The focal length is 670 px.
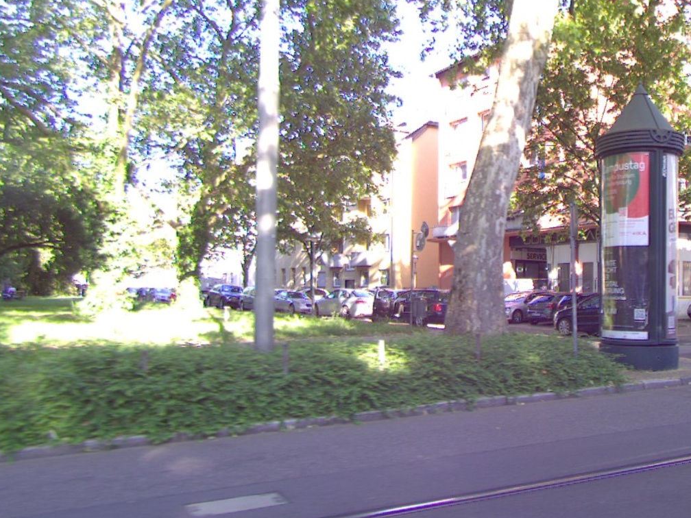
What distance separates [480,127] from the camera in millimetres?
12503

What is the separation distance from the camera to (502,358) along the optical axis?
10.1 m

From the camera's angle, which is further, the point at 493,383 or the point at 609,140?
the point at 609,140

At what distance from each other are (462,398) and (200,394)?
338cm

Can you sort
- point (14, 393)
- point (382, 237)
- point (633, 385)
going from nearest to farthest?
point (14, 393), point (633, 385), point (382, 237)

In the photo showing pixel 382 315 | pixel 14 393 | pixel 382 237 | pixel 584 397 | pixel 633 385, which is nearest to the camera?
pixel 14 393

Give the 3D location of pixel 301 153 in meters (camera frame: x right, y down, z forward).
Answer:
(-1.85, -4.59, 31.36)

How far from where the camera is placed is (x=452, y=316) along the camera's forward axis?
38.8ft

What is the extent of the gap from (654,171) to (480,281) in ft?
12.8

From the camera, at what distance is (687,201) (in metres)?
28.2

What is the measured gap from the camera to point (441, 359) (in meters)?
9.69

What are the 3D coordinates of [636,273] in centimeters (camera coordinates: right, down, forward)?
(544, 24, 1198)

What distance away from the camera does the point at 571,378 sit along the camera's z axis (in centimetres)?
1008

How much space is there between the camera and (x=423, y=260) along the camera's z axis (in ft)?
176

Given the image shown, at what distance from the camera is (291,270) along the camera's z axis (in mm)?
70516

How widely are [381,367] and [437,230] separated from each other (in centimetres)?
3701

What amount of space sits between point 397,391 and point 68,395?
3.80 metres

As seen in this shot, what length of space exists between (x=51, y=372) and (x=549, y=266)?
3278 centimetres

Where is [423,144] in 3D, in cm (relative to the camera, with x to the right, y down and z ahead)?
(632, -881, 5392)

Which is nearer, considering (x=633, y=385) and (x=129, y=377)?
(x=129, y=377)

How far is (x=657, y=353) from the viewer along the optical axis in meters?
11.8

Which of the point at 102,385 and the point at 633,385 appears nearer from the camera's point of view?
the point at 102,385

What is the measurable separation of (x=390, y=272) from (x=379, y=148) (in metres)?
27.7
